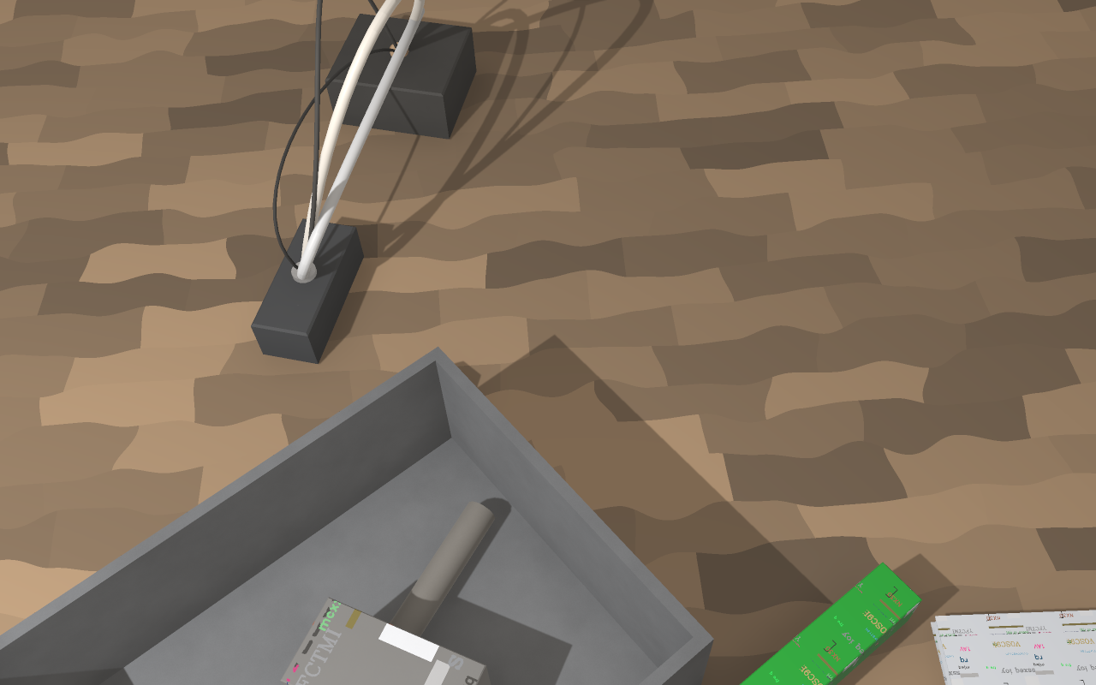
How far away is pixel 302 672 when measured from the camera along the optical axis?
2.319 feet

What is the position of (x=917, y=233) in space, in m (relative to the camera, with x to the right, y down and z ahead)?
(0.356, -0.105, 1.018)

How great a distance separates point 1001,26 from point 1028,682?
0.760 metres

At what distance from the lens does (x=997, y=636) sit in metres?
0.775

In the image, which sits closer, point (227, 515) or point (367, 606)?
point (227, 515)

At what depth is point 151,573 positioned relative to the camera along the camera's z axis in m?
0.738

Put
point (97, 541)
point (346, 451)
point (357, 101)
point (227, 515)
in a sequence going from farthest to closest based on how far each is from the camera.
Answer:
point (357, 101) > point (97, 541) > point (346, 451) > point (227, 515)

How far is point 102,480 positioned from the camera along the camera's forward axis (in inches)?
34.99

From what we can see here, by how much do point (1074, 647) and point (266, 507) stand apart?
1.969 ft

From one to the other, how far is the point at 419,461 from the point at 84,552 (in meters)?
0.278

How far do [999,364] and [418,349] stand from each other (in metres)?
0.516

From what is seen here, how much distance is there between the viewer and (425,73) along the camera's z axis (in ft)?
3.542

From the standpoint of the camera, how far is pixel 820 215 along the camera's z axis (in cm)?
103.5

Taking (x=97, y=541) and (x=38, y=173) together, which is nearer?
(x=97, y=541)

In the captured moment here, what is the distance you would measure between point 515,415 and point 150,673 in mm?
349

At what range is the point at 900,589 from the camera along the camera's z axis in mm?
766

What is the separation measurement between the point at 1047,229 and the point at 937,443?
280 mm

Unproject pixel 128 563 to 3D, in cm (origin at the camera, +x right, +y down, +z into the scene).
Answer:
(-28.4, 15.0, 71.5)

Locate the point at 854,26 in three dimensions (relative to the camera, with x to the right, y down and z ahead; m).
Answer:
(0.347, -0.359, 1.197)

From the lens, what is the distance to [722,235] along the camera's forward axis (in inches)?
40.32

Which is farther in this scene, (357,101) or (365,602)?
(357,101)

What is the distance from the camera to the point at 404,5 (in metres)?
1.244

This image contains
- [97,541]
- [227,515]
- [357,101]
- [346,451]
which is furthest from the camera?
[357,101]
